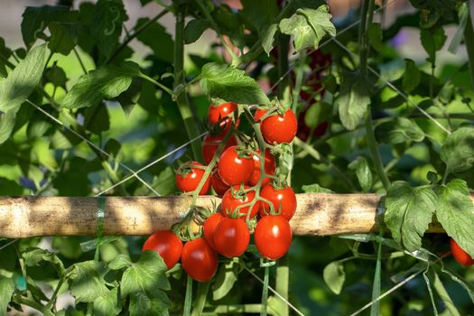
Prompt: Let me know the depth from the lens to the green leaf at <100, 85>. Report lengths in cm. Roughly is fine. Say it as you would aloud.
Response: Ninety-nine centimetres.

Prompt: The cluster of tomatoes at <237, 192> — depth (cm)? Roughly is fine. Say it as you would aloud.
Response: Ninety-six centimetres.

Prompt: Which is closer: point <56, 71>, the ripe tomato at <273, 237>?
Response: The ripe tomato at <273, 237>.

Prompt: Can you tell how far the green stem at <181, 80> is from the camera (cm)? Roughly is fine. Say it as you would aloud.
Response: One hundred eight centimetres.

